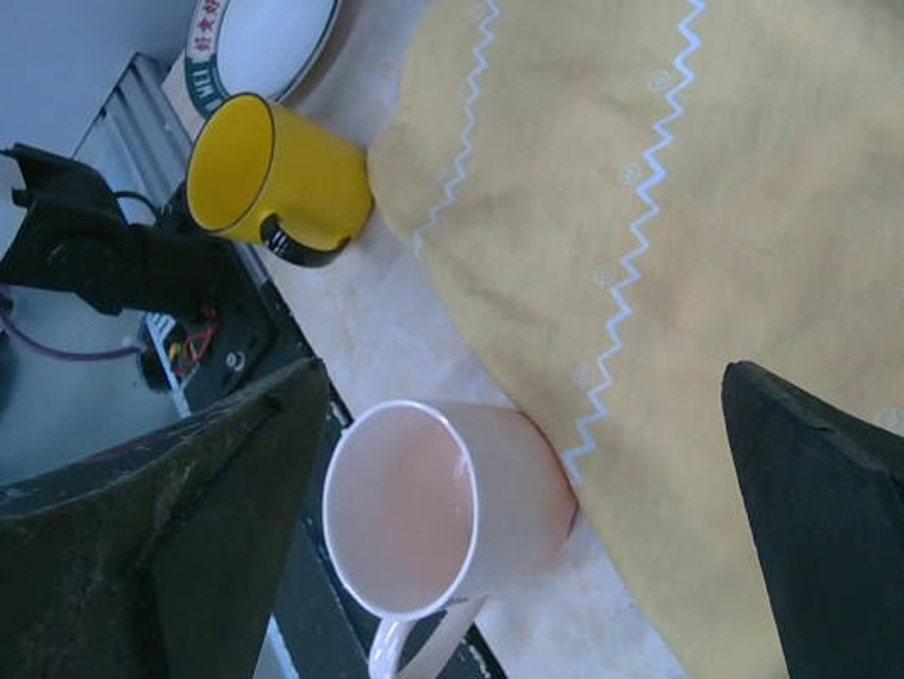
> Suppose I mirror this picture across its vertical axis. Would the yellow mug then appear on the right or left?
Right
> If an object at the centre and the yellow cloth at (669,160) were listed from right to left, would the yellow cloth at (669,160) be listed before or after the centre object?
Before
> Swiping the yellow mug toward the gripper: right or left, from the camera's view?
Right
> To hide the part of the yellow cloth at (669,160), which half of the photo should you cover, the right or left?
Right
